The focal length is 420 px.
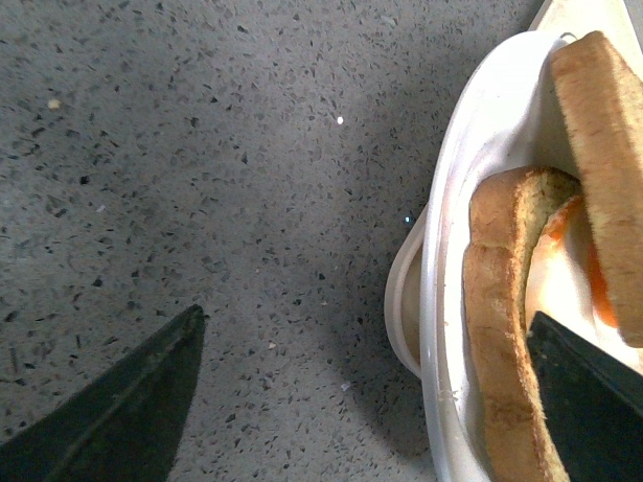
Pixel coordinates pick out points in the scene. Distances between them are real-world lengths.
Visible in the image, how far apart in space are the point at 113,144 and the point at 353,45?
0.312 feet

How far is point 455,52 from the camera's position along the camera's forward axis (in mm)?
190

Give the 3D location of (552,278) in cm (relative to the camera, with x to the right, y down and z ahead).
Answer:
(8.4, 1.4, 15.0)

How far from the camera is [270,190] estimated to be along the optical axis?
0.136 m

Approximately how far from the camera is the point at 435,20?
0.183 meters

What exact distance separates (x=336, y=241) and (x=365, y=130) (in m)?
0.045

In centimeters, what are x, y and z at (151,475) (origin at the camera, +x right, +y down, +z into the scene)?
(-3.2, 4.4, 7.8)

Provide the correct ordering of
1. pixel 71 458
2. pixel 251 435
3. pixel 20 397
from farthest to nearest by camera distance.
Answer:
pixel 251 435
pixel 20 397
pixel 71 458

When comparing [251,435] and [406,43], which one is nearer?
[251,435]

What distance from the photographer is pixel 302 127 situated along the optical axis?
14.3 centimetres

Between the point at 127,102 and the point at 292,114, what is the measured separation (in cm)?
5.2

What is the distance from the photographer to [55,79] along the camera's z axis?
0.335ft

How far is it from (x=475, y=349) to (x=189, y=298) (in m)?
0.100

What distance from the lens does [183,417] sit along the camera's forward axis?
90mm

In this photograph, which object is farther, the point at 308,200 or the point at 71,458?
the point at 308,200

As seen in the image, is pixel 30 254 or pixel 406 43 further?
pixel 406 43

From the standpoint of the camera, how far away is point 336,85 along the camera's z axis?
5.99 inches

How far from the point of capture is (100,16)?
4.25 inches

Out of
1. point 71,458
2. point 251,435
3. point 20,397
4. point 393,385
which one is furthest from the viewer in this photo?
point 393,385

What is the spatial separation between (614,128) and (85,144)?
6.44 inches

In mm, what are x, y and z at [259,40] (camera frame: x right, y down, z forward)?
(-20, -64, 134)

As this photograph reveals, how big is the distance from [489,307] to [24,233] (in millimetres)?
139

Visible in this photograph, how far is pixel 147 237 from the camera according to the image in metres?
0.114
